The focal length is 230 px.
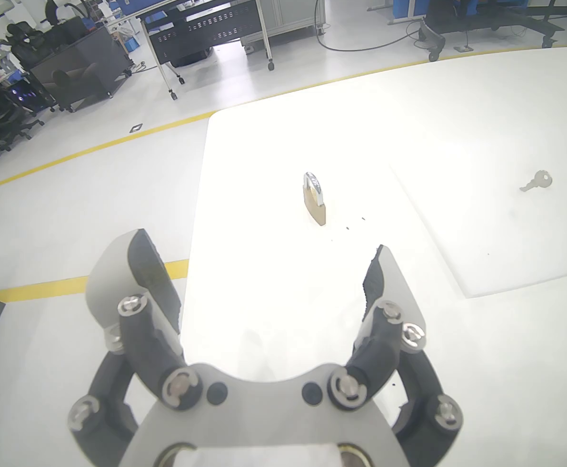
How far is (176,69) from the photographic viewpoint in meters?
2.898

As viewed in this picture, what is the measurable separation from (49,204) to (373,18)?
3840 mm

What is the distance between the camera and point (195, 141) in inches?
69.81

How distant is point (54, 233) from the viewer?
58.05 inches

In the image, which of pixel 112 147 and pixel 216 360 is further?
pixel 112 147

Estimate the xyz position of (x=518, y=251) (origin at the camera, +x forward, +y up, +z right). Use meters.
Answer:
(0.229, -0.019, 0.239)

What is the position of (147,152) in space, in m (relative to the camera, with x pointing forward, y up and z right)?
(1.825, 0.679, -1.137)

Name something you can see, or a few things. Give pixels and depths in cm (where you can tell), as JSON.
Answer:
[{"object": "key", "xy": [536, 179]}, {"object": "mat", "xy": [496, 234], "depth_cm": 24.2}, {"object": "padlock", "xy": [315, 198], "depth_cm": 26.3}]

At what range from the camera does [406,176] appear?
0.999 feet

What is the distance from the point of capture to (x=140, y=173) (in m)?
1.674

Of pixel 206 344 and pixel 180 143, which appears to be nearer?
pixel 206 344

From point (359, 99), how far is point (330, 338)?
1.356 feet

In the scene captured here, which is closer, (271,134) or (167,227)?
(271,134)

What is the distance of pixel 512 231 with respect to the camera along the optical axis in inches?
9.48

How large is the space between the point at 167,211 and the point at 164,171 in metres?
0.432

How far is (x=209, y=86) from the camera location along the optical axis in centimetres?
232.0

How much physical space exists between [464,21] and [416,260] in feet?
8.554

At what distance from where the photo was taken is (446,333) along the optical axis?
202mm
